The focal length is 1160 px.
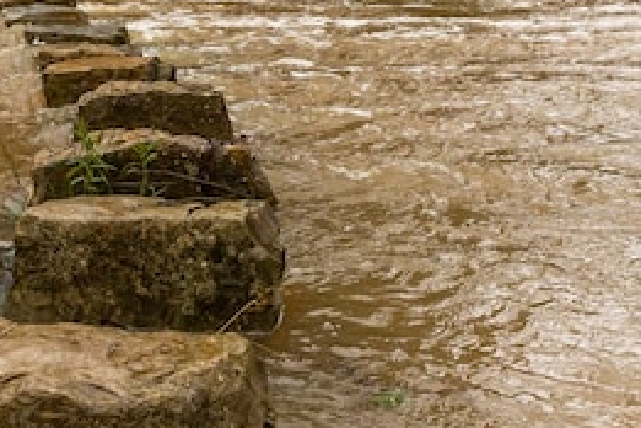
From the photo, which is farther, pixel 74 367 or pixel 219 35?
pixel 219 35

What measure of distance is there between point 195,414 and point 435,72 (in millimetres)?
4780

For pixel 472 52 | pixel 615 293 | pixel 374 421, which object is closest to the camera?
pixel 374 421

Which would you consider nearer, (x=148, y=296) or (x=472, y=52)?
(x=148, y=296)

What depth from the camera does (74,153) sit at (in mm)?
3241

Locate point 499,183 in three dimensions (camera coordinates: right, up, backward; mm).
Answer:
(668, 119, -4448)

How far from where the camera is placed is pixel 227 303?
291 centimetres

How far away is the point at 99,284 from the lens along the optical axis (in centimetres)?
280

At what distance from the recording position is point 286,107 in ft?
18.7

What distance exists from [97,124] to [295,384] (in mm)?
1373

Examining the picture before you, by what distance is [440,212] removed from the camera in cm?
409

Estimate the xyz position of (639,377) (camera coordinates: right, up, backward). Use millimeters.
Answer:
(756, -387, -2893)

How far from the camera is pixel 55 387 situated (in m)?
2.01

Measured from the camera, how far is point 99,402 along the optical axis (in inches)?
78.2

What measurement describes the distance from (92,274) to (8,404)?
0.82m

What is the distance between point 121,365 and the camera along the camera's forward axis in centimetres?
210

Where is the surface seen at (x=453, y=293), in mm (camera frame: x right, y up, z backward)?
(373, -225, -3379)

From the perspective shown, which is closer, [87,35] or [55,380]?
[55,380]

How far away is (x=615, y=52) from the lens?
23.4 feet

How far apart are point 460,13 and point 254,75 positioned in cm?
297

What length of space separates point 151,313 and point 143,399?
88 centimetres

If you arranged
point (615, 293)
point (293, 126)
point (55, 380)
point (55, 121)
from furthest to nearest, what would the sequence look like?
point (293, 126) → point (55, 121) → point (615, 293) → point (55, 380)

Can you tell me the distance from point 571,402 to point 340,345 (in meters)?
0.59
